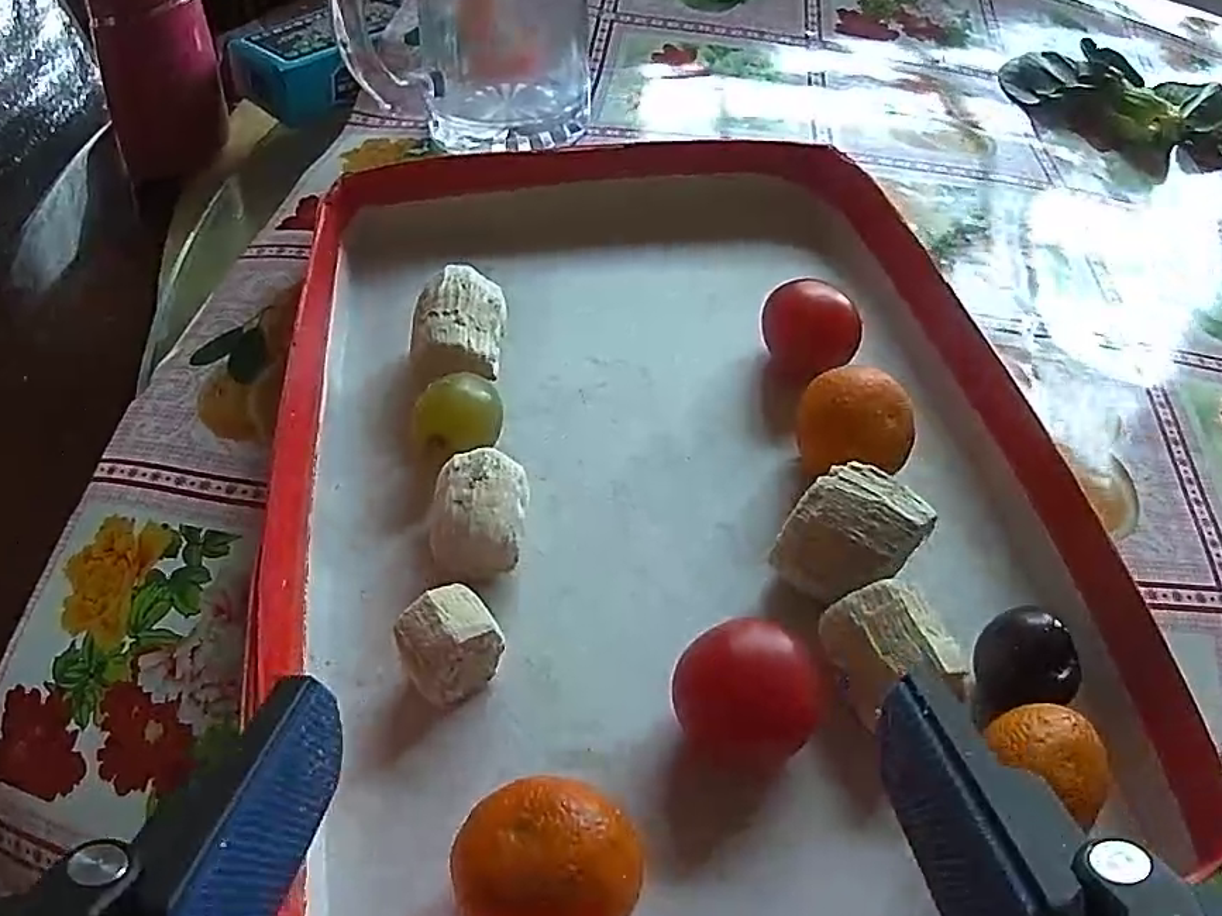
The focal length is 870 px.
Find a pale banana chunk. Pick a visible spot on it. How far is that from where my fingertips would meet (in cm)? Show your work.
Where the fingertips would meet: at (604, 682), depth ≈ 13.1 cm
Pale banana chunk: at (857, 526), depth ≈ 19.9 cm
Forward = object depth - fingertip depth = 19.9 - 13.1 = 6.8 cm
Right of the fingertips ≈ 5.9 cm
Down from the fingertips ≈ -1.8 cm
Distance = √(forward² + right² + down²) = √(6.8² + 5.9² + (-1.8)²) = 9.2 cm
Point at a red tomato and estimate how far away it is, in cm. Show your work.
Pixel: (747, 685)
Edges: (726, 756), (771, 621)
Size in pixels = √((771 - 726)² + (756 - 621)²) = 142 px
Real size ≈ 3.1 cm
Distance = focal length × real size / size in pixels = 870 × 3.1 / 142 = 19.0 cm
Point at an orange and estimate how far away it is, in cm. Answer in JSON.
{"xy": [544, 863], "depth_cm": 14.3}
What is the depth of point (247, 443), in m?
0.26
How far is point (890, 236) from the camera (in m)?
0.30
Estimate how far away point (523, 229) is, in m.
0.33
